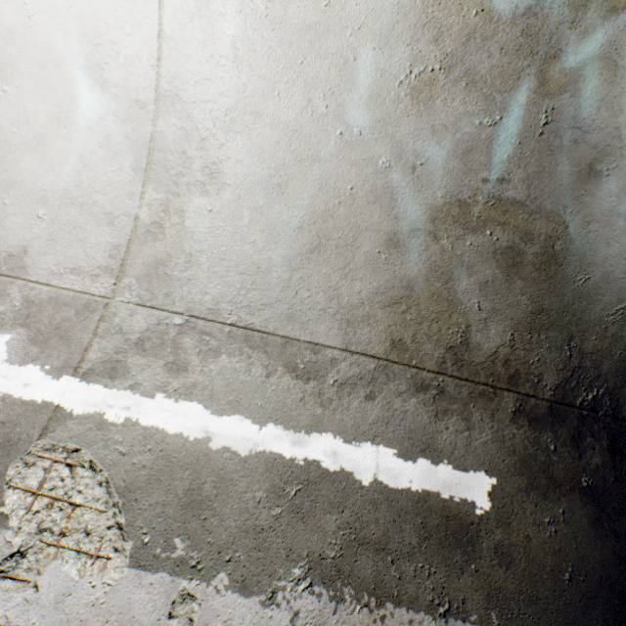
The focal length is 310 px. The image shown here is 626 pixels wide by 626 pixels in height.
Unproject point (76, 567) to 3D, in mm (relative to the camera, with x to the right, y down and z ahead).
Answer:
(-852, 919, 1129)

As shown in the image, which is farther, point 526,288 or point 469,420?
point 526,288

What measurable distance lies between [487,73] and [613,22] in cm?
50

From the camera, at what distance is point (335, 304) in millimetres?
1546

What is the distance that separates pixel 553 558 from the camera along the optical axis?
1.29 metres

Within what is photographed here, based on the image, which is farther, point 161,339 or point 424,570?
point 161,339

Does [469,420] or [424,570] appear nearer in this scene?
[424,570]

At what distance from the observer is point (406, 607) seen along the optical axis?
1157mm

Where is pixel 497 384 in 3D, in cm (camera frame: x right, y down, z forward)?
(89, 35, 152)

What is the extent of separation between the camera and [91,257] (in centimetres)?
158

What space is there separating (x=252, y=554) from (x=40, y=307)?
148 centimetres

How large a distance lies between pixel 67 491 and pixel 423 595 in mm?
1424

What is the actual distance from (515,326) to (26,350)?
7.69ft

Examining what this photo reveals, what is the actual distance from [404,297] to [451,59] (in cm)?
109

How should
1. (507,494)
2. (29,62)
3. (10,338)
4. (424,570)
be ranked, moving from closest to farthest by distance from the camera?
(424,570) < (507,494) < (10,338) < (29,62)

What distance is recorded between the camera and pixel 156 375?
1.43m

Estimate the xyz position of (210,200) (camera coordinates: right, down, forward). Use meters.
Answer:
(-0.52, -0.58, 1.60)

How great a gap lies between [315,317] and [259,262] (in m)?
0.40

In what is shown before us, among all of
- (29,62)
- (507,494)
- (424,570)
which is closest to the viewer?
(424,570)

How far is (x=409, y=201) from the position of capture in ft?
5.11

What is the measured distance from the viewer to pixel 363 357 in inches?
58.8

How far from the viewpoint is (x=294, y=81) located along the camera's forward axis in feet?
4.89

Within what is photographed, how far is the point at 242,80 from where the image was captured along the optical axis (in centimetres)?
151
